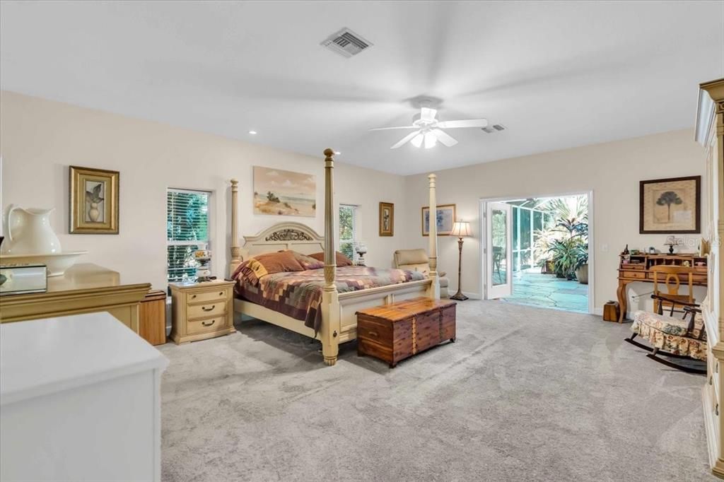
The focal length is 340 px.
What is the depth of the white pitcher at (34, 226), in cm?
145.8
